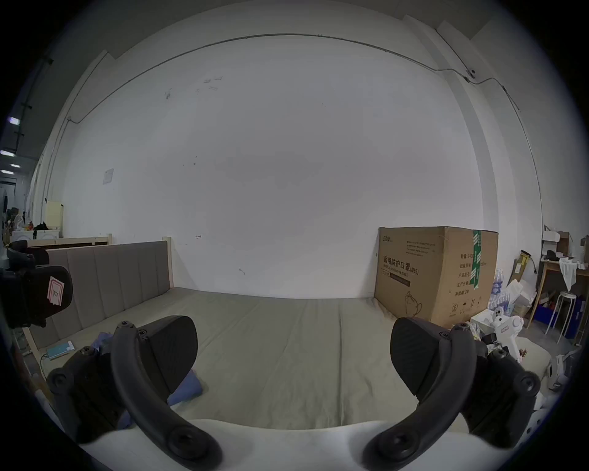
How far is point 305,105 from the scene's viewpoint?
1.07 metres

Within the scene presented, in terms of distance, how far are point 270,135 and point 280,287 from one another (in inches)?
40.98

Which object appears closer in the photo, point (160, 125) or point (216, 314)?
point (216, 314)

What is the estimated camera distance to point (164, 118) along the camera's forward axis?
42.61 inches

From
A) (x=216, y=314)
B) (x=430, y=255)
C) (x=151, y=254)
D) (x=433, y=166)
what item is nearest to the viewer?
(x=430, y=255)

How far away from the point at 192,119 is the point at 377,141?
149.3cm

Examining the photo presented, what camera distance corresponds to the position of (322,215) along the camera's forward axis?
1.10 meters

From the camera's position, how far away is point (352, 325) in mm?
739

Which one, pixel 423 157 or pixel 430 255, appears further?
pixel 423 157

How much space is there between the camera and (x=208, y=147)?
109.1 cm

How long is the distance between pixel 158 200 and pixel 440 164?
2.33m

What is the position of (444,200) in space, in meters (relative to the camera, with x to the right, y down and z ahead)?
(1.227, -0.292, 1.055)

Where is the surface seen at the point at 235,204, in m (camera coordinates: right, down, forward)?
(-0.392, -0.206, 1.100)

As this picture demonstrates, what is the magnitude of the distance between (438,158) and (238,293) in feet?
6.25

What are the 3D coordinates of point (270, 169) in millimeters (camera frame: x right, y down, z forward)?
(-160, -441, 1090)

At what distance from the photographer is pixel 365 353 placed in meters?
0.52

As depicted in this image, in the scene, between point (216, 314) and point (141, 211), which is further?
point (141, 211)

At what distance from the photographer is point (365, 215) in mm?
1094

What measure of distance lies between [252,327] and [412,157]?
1540 mm

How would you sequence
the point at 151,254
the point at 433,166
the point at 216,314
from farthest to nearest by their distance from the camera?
1. the point at 433,166
2. the point at 151,254
3. the point at 216,314

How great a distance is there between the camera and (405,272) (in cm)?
77.1

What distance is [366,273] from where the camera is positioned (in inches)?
43.55

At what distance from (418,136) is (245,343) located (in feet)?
5.87
